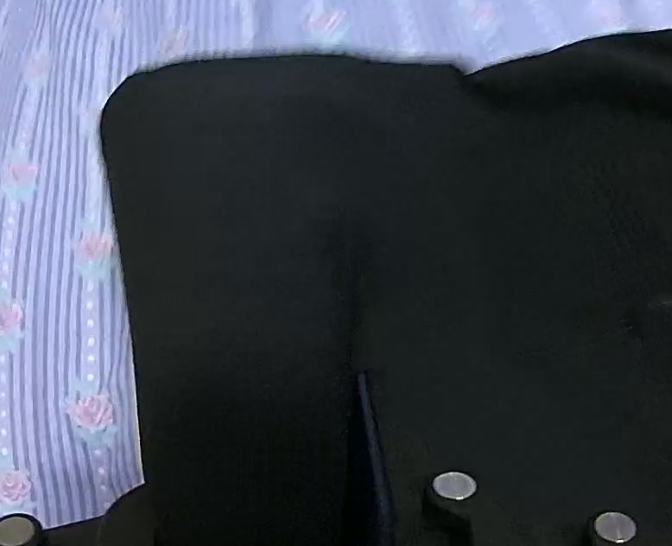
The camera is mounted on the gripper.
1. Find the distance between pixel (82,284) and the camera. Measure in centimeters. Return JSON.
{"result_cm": 21.0}
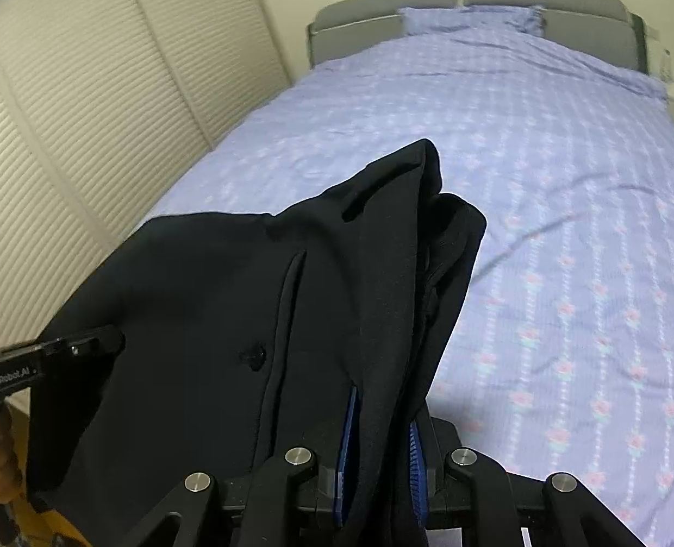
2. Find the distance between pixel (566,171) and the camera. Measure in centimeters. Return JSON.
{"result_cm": 50.8}
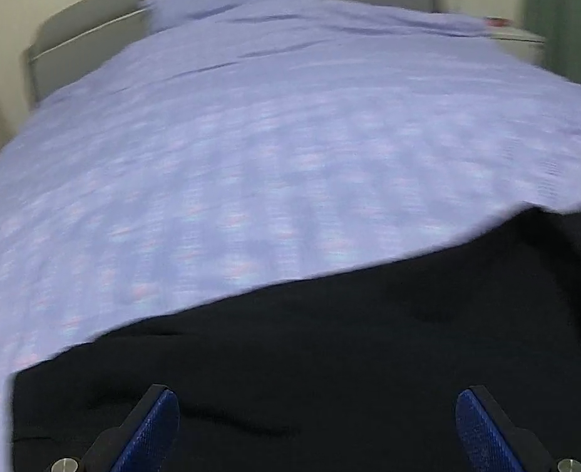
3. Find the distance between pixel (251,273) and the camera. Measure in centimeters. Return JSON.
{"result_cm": 35.4}
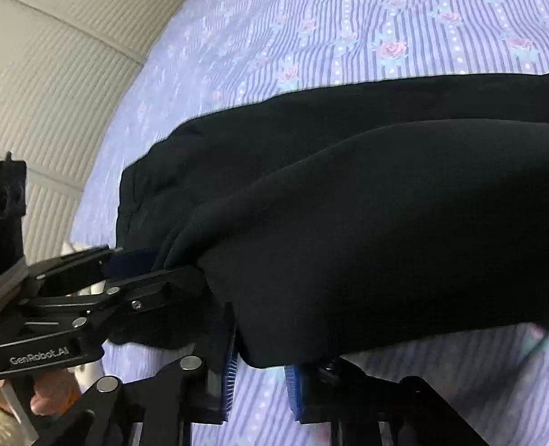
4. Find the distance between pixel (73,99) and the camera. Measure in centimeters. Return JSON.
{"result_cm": 101.5}
